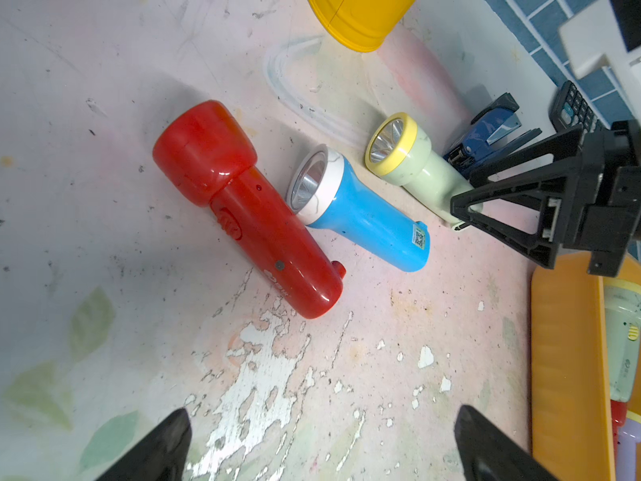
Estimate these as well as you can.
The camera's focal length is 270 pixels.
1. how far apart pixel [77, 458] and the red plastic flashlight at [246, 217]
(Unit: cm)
13.0 centimeters
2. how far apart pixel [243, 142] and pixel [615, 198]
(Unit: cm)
19.8 centimeters
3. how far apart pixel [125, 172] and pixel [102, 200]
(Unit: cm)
1.8 centimeters
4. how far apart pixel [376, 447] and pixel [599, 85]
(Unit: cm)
69.9 centimeters
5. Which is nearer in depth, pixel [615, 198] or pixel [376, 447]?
pixel [615, 198]
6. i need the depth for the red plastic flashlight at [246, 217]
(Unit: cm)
14.4 centimeters
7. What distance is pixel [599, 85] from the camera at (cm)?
50.8 centimeters
